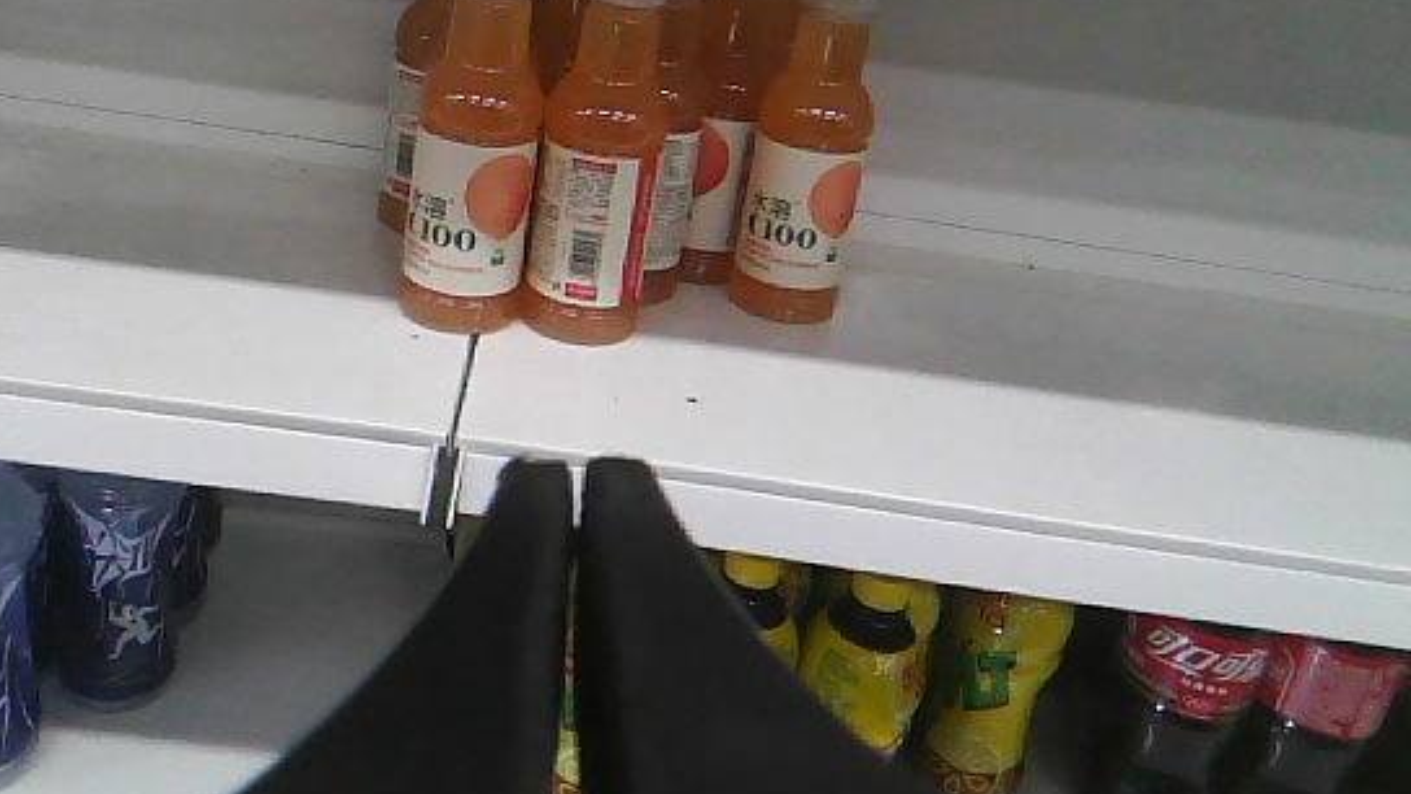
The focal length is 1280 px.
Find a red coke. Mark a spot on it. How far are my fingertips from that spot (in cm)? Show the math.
Where the fingertips would meet: pixel (576, 552), depth ≈ 12.0 cm
Red coke: pixel (1326, 694), depth ≈ 75.2 cm
Ahead = object depth - fingertip depth = 75.2 - 12.0 = 63.2 cm
Right of the fingertips ≈ 43.6 cm
Down from the fingertips ≈ 23.9 cm
Straight-line distance = √(ahead² + right² + down²) = √(63.2² + 43.6² + 23.9²) = 80.4 cm
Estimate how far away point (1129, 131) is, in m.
0.859
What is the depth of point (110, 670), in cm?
78.0
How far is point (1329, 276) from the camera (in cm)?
88.8
